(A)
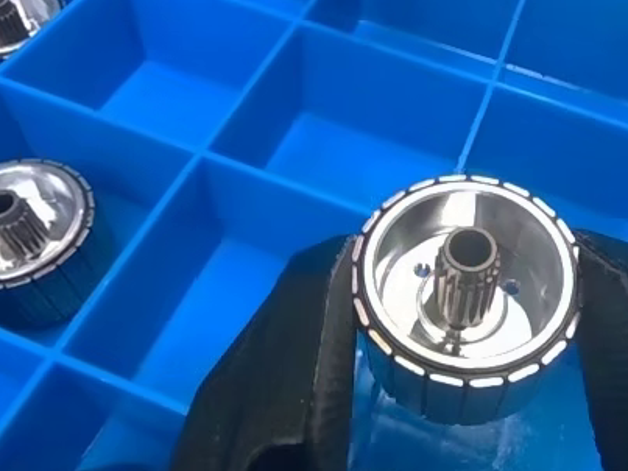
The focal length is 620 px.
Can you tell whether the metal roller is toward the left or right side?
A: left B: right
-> B
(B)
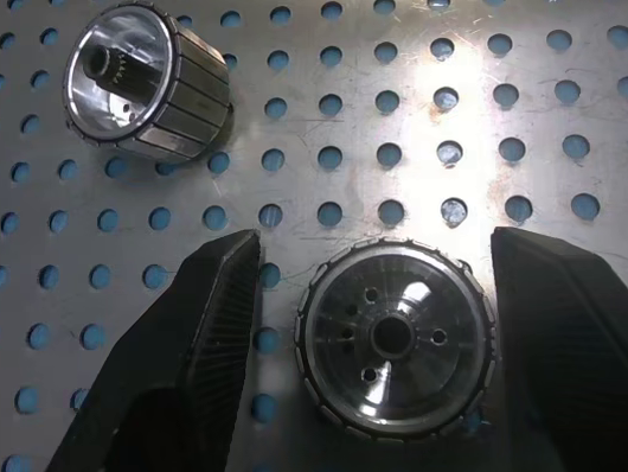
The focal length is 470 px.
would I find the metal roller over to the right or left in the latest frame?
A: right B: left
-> B
